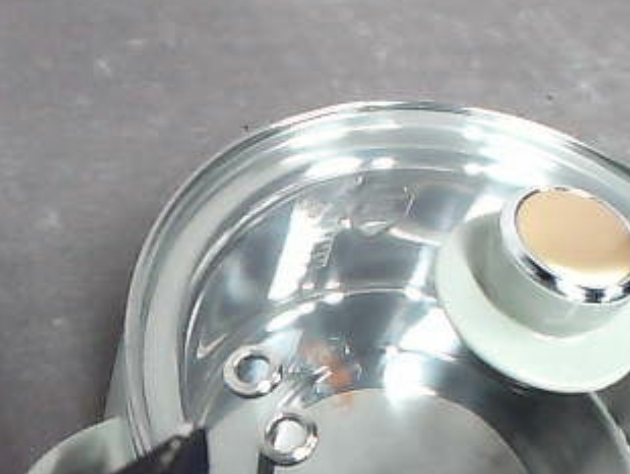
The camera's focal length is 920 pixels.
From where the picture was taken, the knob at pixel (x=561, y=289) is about 249mm away.
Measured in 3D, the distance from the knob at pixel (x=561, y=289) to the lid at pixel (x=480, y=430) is 171mm.
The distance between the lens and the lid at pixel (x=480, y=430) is 404mm.
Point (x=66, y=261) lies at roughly 467mm from the camera.
